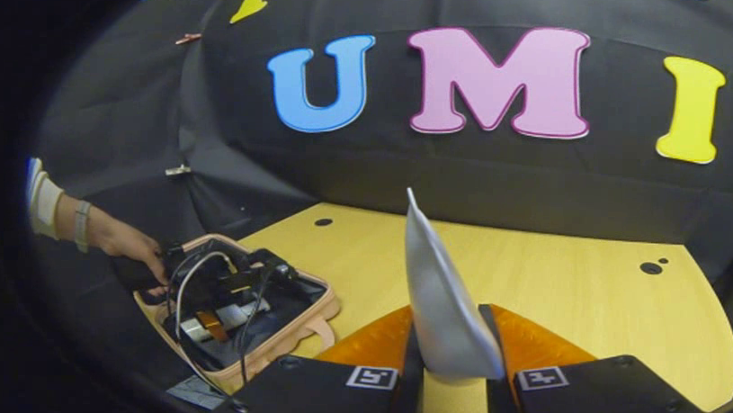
**Depth check: which is nearer the camera, the surface at (488, 278) or the surface at (486, 221)?**
The surface at (488, 278).

**Depth check: which is nearer the camera, the surface at (314, 217) or the surface at (493, 145)?**
The surface at (493, 145).

**Depth check: which is nearer the camera, the surface at (573, 371) or the surface at (566, 106)?**
The surface at (573, 371).

**Estimate how far from the lens the surface at (353, 274) is.**
About 0.558 m.

